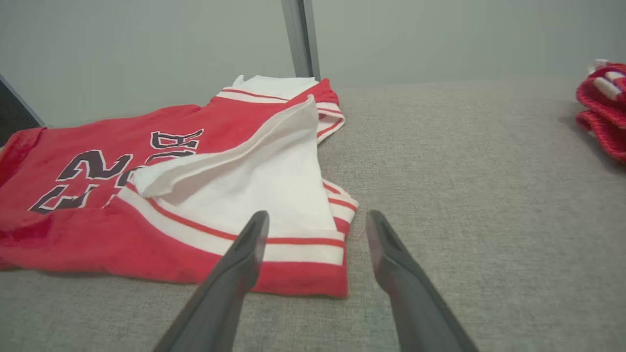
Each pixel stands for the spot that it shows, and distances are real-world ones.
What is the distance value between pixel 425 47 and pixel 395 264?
2.048 feet

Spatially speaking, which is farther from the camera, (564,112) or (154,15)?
(154,15)

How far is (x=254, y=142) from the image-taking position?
0.524 feet

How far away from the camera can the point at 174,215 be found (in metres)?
0.143

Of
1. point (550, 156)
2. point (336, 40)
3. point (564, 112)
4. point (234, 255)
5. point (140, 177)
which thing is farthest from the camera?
point (336, 40)

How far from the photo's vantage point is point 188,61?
639 mm

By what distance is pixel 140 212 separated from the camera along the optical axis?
14.7 cm

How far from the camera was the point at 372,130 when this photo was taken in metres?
0.225

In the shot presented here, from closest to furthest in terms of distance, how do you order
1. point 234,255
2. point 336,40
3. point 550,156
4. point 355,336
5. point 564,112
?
point 234,255
point 355,336
point 550,156
point 564,112
point 336,40

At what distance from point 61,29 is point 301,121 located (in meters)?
0.905

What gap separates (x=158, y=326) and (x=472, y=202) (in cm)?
19.4

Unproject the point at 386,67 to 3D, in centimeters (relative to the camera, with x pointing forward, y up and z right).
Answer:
(57.6, 30.9, 17.9)

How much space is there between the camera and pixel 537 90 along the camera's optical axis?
0.253 metres

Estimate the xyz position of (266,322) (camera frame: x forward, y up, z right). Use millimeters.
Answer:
(117, -63, -22)

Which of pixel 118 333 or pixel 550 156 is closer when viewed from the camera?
pixel 118 333

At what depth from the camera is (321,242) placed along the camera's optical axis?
120mm

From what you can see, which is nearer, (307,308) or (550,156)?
(307,308)

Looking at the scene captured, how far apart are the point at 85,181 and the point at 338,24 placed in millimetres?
554

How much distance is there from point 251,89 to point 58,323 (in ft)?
0.911

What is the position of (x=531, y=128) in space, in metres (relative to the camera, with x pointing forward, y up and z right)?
(0.199, 0.057, 0.188)

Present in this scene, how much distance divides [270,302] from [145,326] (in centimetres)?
6.8

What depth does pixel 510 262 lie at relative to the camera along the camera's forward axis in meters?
0.120

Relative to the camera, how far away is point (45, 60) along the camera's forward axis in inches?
26.77
